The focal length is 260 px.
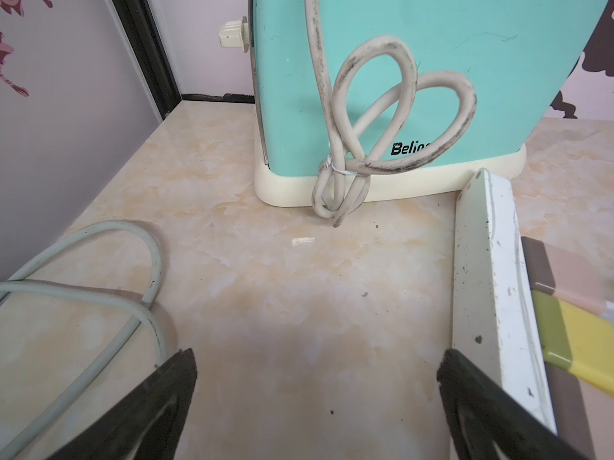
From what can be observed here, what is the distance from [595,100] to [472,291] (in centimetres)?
44.4

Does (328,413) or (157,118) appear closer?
(328,413)

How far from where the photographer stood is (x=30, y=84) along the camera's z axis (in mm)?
253

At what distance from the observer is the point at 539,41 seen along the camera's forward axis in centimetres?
16.7

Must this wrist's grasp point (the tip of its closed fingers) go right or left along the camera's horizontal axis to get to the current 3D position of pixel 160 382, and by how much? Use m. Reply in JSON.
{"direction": "left", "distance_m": 0.046}

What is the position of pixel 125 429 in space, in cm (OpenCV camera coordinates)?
(-4.4, 4.6, 6.6)

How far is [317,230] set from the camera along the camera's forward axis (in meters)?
0.231

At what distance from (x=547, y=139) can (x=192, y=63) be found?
515mm

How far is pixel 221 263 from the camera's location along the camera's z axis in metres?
0.210

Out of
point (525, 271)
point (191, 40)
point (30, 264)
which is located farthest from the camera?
point (191, 40)

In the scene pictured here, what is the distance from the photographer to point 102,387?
6.15 inches

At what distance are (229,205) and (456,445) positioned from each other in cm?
22.3

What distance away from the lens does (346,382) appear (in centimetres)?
15.9

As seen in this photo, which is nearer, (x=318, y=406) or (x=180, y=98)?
(x=318, y=406)

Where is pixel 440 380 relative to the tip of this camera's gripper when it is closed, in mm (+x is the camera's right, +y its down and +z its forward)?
(49, 8, 4)

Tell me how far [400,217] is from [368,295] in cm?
8.6

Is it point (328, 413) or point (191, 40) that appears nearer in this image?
point (328, 413)

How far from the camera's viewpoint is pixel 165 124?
1.139 ft

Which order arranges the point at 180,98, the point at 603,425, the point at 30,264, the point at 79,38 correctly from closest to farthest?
the point at 603,425 < the point at 30,264 < the point at 79,38 < the point at 180,98

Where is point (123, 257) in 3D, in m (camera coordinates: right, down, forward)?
(-0.148, 0.020, 0.212)

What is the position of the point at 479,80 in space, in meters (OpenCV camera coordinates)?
(0.124, -0.100, 0.178)

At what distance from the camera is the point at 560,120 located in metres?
0.366

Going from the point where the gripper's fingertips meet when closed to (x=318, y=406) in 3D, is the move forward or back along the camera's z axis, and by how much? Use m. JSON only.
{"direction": "forward", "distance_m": 0.054}

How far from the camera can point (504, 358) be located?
12.8 cm

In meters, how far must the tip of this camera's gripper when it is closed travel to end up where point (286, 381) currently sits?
0.075

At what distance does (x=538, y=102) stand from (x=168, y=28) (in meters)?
0.454

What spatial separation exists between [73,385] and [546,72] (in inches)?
14.58
